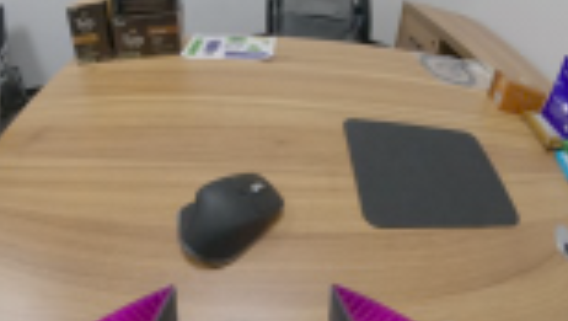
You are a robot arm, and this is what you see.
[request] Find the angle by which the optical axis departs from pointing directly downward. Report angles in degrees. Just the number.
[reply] 49
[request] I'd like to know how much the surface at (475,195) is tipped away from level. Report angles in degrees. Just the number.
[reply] 0
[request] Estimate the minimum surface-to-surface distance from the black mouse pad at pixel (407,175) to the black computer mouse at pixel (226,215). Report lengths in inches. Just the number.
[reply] 3.8
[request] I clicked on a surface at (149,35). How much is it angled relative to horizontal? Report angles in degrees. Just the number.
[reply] 89
